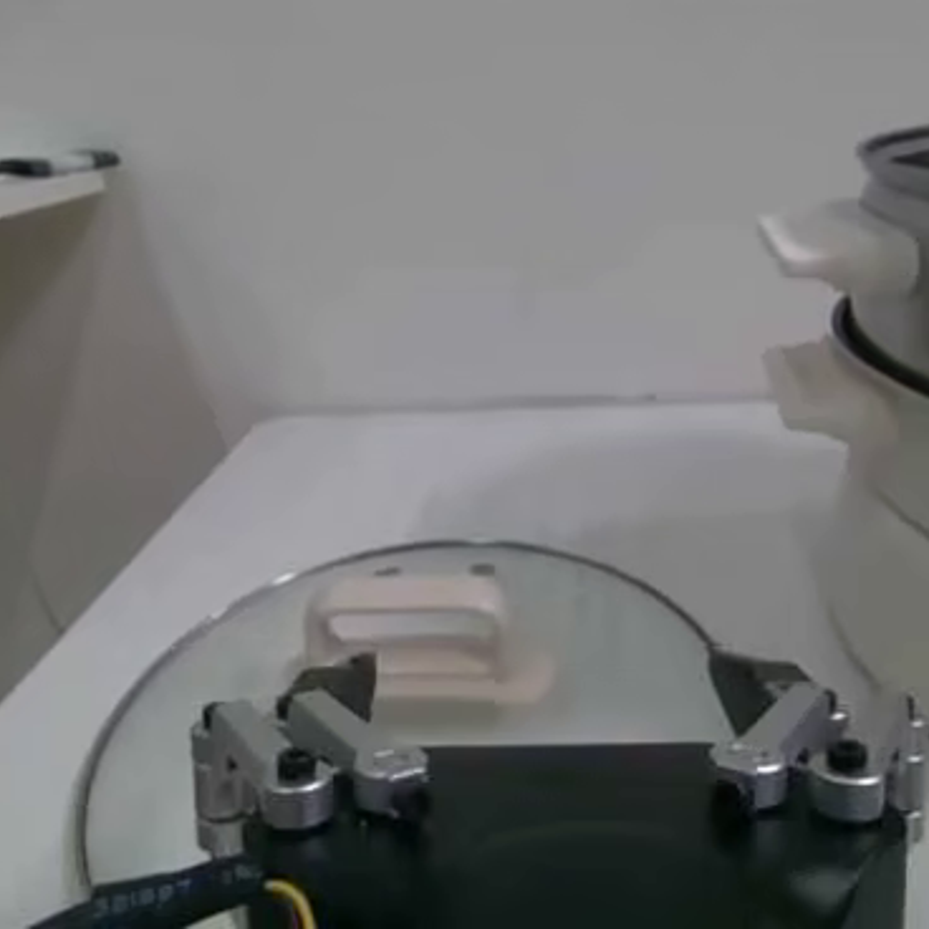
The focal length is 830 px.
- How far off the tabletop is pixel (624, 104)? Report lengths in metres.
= 0.225
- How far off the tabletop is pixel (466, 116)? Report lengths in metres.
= 0.224
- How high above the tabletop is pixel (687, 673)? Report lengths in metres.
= 0.000
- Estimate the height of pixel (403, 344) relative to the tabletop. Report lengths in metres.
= 0.056
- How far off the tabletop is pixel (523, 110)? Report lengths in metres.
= 0.226
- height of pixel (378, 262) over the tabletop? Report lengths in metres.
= 0.123
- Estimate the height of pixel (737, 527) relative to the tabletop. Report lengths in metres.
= 0.000
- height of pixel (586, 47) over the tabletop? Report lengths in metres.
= 0.263
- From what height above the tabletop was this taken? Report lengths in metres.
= 0.260
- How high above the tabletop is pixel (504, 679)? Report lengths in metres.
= 0.031
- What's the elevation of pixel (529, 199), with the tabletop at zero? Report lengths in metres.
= 0.164
